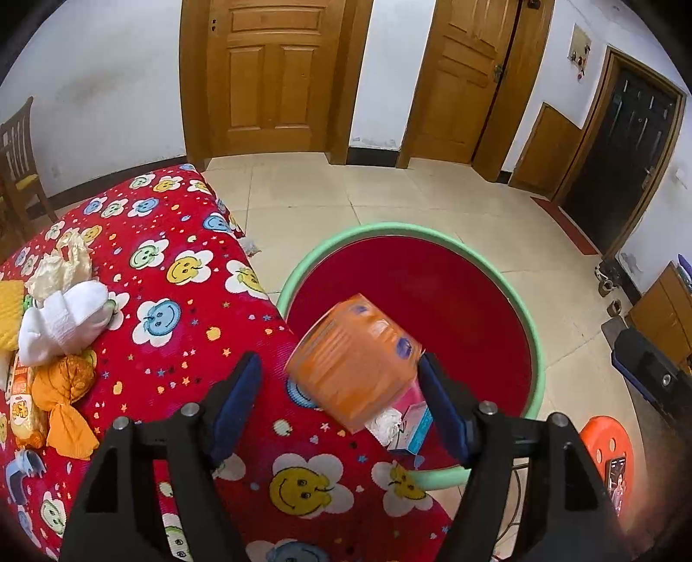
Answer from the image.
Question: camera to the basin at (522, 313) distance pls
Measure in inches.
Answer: That's 8.5 in.

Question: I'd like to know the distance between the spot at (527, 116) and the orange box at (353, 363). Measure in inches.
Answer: I'd say 93.0 in.

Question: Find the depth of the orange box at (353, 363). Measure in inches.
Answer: I'd say 3.9 in.

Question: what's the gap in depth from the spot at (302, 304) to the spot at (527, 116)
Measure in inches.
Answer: by 45.0 in

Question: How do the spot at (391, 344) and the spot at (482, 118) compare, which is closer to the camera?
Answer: I'd say the spot at (391, 344).

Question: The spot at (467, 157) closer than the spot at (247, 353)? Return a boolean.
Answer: False

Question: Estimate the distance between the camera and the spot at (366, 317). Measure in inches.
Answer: It's roughly 4.2 in from the lens.

